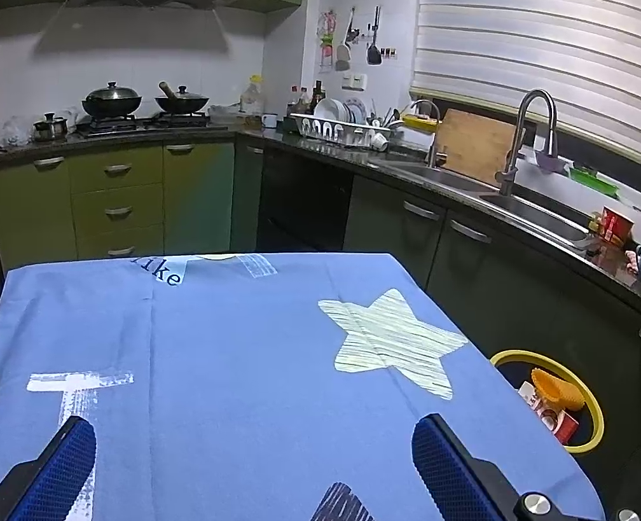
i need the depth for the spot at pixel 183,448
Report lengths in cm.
roughly 28.3 centimetres
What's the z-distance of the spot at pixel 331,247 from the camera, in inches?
roughly 59.9 inches
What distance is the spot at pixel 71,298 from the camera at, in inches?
roughly 17.6 inches
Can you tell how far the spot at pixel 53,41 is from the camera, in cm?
roughly 152.6 centimetres
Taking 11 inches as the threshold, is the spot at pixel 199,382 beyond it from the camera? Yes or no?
yes
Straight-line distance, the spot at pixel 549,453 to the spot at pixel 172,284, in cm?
roughly 53.0 centimetres
